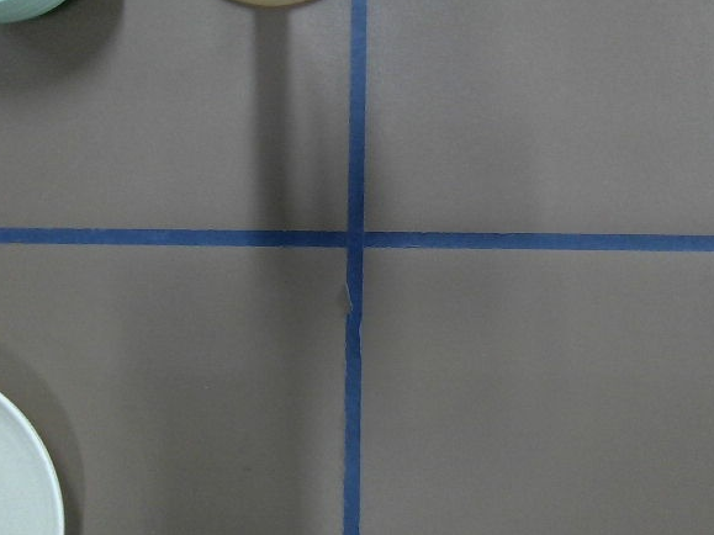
Question: What distance separates point (x=164, y=248) from the camera in centimetres? A rough figure will do.
Answer: Roughly 35 centimeters.

Question: Point (x=382, y=451) is how far from point (x=516, y=64) in centimetres? A rough figure will do.
Answer: About 25 centimeters, straight-line.

Question: What distance separates point (x=345, y=85) from point (x=381, y=477) in centimetres? A rough figure will do.
Answer: Straight line: 24 centimeters.

Question: How far away from the viewer does point (x=101, y=234) sit in centimetres? A rough figure will do.
Answer: That's 35 centimeters.

Question: Can you tell how far point (x=685, y=17) is from the camera in centimetres? A rough figure will do.
Answer: Close to 35 centimeters.

Question: Tell me how far it is between point (x=101, y=234) and point (x=685, y=17). In centimetres, please. A rough figure will do.
Answer: Somewhere around 39 centimeters.

